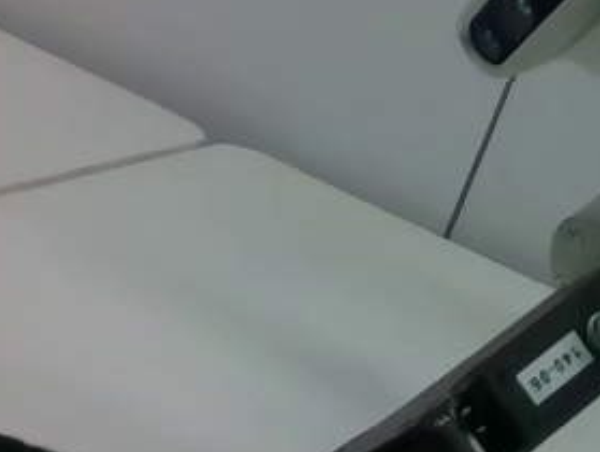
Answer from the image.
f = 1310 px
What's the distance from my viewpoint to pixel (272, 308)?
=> Roughly 0.625 m.
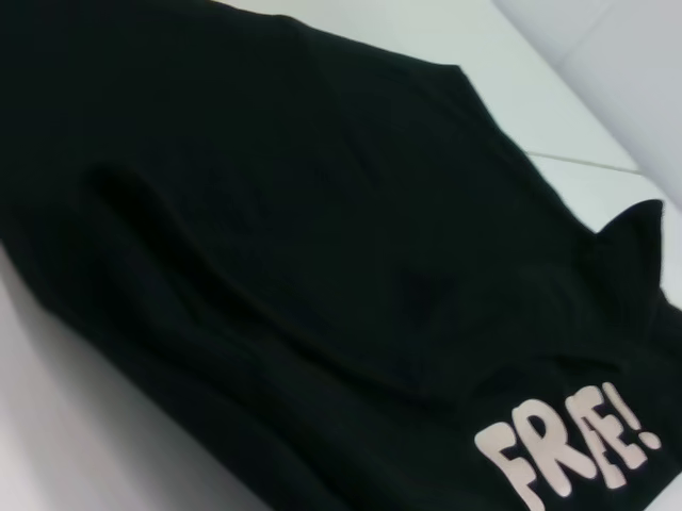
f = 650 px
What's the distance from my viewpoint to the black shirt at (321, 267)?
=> Roughly 0.345 m.
